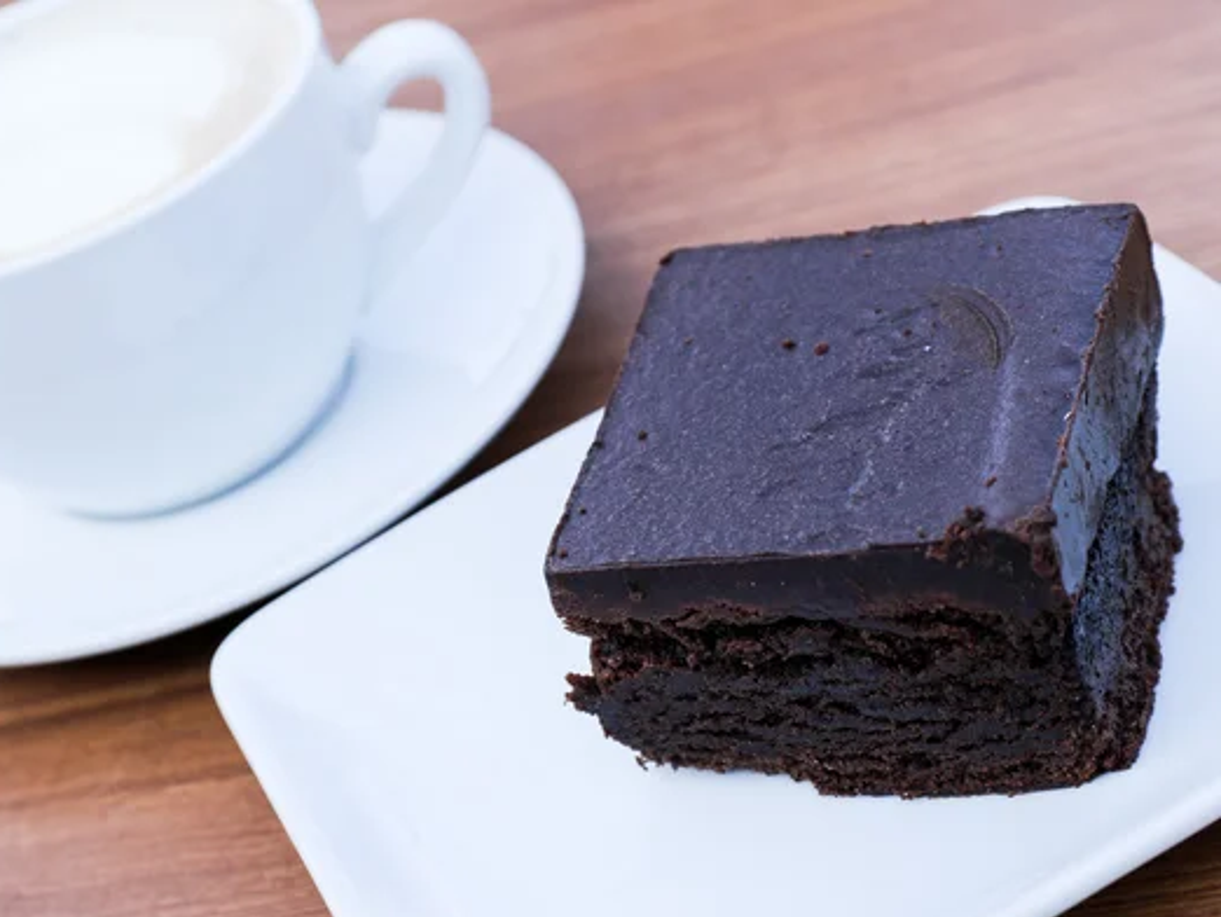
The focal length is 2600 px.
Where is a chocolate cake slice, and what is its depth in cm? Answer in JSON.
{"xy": [883, 511], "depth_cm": 30.3}
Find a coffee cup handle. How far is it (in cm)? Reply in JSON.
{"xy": [452, 146], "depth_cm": 40.5}
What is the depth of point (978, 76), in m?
0.44
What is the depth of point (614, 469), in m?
0.33
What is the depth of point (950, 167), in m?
0.42
